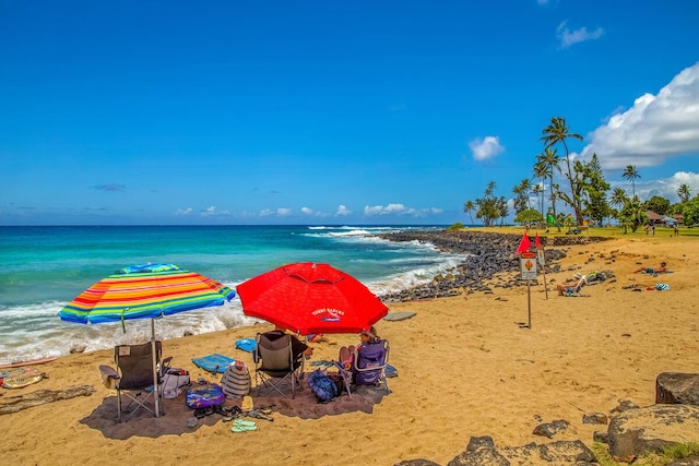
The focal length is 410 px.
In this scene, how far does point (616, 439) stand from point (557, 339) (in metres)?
5.66

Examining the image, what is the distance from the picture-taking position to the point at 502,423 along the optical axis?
5.57 meters

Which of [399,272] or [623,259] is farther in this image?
[399,272]

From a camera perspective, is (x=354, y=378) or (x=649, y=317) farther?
(x=649, y=317)

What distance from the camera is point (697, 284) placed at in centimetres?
1397

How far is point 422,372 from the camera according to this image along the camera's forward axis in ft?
25.5

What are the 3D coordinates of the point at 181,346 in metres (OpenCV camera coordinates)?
(-4.03, 2.73, 9.86)

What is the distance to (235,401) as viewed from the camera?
21.2 ft

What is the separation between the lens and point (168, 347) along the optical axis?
31.8 feet

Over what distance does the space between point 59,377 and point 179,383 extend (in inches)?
118

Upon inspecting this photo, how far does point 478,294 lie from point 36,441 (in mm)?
14897

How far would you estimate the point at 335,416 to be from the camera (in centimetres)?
602

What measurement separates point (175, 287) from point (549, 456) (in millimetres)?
4846

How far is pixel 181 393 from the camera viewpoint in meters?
6.68

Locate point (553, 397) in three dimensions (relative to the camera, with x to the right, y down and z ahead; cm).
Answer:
(315, 255, 634)

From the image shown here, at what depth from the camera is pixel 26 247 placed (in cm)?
5369

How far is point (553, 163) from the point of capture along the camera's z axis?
5625 centimetres

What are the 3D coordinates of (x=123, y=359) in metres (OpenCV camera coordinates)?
(-3.14, 1.77, 5.72)

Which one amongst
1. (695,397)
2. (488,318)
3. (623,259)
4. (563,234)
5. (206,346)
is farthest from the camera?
(563,234)

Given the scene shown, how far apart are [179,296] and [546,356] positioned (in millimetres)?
7145

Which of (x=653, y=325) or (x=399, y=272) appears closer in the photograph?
(x=653, y=325)

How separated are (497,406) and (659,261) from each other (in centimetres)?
1820

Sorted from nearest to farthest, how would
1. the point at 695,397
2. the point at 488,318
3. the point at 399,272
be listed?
1. the point at 695,397
2. the point at 488,318
3. the point at 399,272
